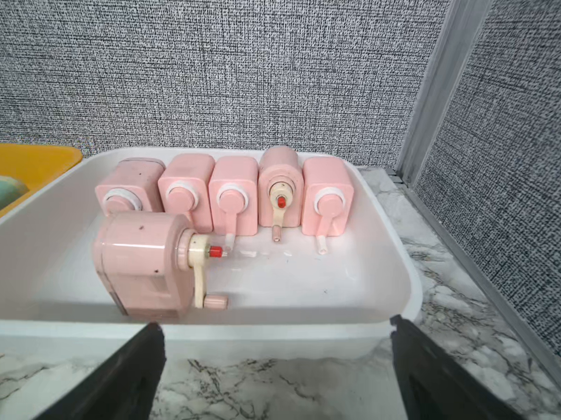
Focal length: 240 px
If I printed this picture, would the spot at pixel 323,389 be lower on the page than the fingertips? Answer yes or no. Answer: Yes.
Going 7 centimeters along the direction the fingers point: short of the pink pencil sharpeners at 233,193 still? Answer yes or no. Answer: Yes.
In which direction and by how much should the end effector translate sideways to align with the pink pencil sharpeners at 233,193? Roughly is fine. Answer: 2 inches left.
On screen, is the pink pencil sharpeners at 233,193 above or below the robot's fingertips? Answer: Above.
